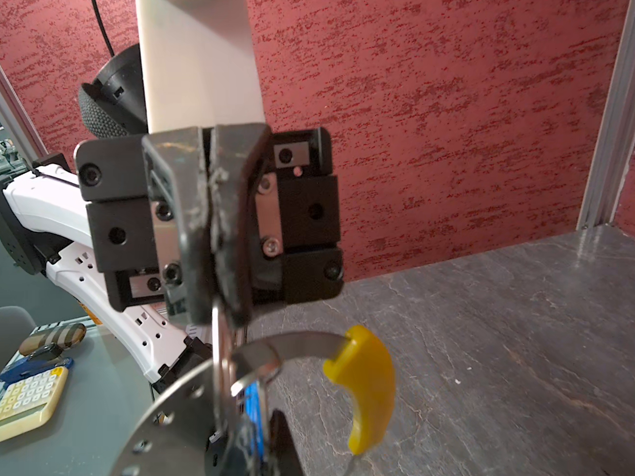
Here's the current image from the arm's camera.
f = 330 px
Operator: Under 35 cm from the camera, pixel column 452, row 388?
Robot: no
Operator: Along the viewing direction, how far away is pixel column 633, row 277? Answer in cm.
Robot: around 62 cm
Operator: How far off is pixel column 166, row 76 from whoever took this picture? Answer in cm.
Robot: around 12 cm
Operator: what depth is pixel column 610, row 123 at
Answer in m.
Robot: around 0.68 m
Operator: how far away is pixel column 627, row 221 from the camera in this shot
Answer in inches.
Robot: around 29 in
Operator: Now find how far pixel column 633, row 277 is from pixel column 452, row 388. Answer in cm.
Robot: around 35 cm
